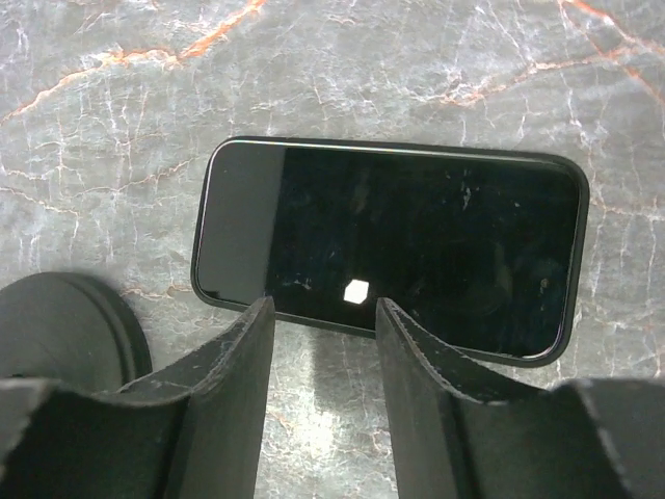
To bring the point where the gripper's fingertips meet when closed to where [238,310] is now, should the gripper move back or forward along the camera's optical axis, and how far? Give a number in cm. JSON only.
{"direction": "forward", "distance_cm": 2.5}

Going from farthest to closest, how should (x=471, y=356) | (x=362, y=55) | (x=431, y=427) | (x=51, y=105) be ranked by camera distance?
1. (x=51, y=105)
2. (x=362, y=55)
3. (x=471, y=356)
4. (x=431, y=427)

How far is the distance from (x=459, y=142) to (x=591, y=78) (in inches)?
2.08

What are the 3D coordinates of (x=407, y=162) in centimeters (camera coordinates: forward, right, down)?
(15.6, 3.0, -3.4)

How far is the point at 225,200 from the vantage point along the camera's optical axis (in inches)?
6.97

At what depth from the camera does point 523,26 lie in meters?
0.161

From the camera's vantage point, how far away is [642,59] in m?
0.148

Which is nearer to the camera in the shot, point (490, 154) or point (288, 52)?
point (490, 154)

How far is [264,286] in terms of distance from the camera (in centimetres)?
17.0

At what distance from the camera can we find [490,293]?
0.477 ft

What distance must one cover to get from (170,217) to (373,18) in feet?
0.432

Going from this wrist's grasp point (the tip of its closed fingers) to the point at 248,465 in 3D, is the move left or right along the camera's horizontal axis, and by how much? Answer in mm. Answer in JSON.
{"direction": "left", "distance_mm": 19}

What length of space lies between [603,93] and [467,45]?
0.055m

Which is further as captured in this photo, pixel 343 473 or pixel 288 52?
pixel 288 52

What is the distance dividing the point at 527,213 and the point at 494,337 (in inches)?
1.79

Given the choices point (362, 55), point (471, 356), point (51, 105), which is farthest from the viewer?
point (51, 105)

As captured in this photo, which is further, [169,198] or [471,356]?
[169,198]

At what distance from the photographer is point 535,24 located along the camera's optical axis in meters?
0.160

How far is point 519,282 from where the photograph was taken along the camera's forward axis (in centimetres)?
14.3

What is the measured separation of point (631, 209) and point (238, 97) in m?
0.170

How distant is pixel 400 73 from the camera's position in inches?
6.81

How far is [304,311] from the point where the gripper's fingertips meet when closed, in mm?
18

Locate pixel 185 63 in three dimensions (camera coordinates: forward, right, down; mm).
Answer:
(204, -74, -94)

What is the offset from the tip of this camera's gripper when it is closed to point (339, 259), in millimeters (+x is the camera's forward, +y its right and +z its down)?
(13, 5, -17)

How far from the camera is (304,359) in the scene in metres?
0.173

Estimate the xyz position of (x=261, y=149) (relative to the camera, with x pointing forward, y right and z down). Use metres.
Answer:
(0.174, -0.030, -0.043)

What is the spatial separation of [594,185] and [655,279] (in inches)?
1.51
